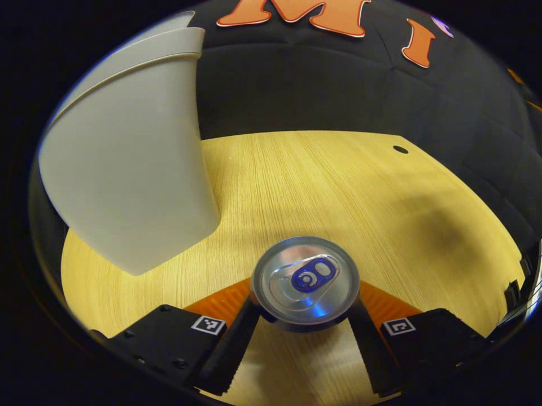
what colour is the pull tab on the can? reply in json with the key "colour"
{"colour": "blue"}
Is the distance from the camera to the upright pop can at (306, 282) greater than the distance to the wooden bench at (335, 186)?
no
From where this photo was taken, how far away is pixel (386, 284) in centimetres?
16.6 cm
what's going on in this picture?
a gripper with black and orange fingers is around a drink can over a light wood-look surface, with a pale bin-like container to the left and orange letters on a dark backdrop behind.
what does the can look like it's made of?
shiny metal, probably aluminum
